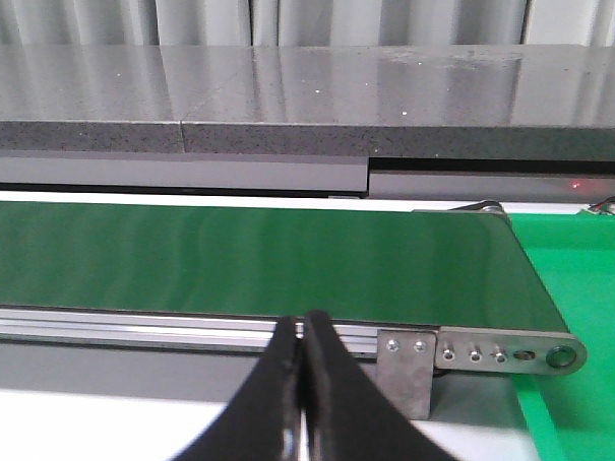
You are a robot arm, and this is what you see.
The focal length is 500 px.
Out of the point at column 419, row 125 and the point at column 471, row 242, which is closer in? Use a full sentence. In the depth comparison of the point at column 419, row 125 and the point at column 471, row 242, the closer one is the point at column 471, row 242.
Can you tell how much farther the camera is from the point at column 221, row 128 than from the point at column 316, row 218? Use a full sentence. Along the optical axis, the point at column 221, row 128 is offset behind the point at column 316, row 218 by 6.3 inches.
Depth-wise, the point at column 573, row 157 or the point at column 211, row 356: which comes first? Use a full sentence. Comparing how far the point at column 573, row 157 and the point at column 211, row 356 are from the camera, the nearer is the point at column 211, row 356.
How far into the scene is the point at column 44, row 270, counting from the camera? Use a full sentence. The distance between the lens and the point at column 44, row 270 is 13.8 inches.
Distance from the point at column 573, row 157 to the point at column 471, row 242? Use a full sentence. The segment joining the point at column 471, row 242 and the point at column 573, row 157 has a length of 10.2 inches.
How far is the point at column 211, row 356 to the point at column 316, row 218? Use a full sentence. distance from the point at column 211, row 356 to the point at column 316, row 218 is roughly 5.4 inches
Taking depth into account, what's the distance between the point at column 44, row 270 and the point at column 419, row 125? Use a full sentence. The real-world distance between the point at column 44, row 270 and the point at column 419, row 125 is approximately 15.7 inches.
